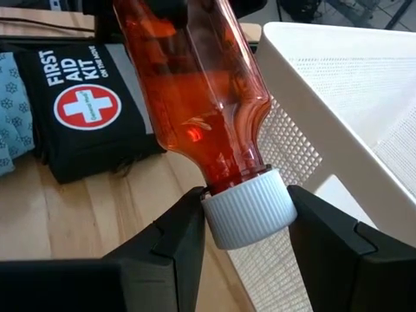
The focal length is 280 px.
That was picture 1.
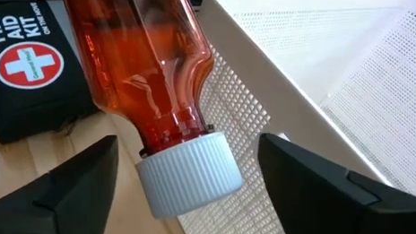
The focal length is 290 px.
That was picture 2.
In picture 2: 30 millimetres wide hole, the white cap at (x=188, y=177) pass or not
Yes.
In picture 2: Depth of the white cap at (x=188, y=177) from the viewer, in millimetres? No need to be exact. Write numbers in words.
Eighty-four millimetres.
